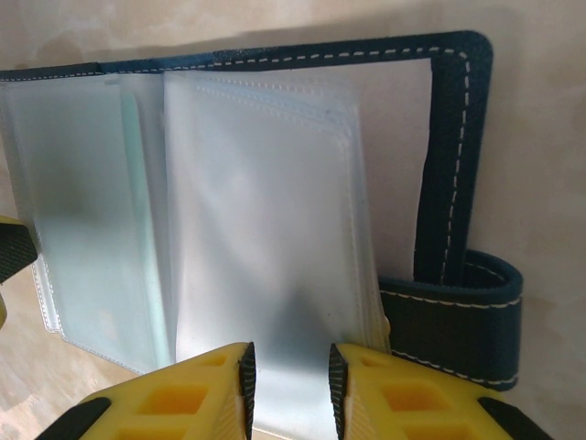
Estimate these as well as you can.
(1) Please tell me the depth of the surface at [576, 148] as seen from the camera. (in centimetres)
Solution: 6.3 centimetres
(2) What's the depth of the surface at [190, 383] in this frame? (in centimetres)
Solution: 7.0 centimetres
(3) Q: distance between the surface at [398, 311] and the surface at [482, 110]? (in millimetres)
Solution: 42 millimetres
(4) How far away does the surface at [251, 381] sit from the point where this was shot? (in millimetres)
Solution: 89 millimetres
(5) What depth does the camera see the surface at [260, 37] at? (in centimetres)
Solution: 8.5 centimetres
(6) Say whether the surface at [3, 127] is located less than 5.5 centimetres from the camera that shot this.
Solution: no
